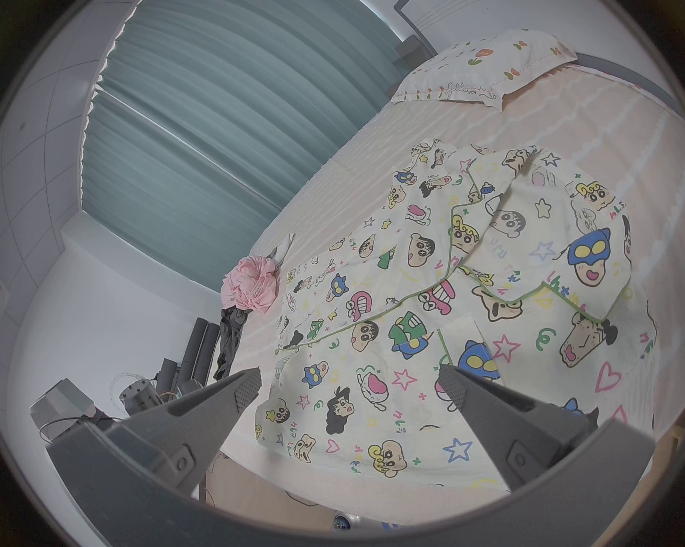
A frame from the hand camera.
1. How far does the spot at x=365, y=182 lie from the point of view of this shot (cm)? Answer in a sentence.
It's about 50.4 cm away.
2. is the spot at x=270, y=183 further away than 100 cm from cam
Yes
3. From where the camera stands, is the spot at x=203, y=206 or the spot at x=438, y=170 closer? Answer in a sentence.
The spot at x=438, y=170 is closer to the camera.
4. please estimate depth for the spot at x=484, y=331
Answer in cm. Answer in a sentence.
The camera is 14.6 cm from the spot at x=484, y=331.
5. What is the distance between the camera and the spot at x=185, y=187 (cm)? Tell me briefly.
133.9 cm from the camera.
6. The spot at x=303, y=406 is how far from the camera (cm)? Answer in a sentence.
It's roughly 26.5 cm from the lens.
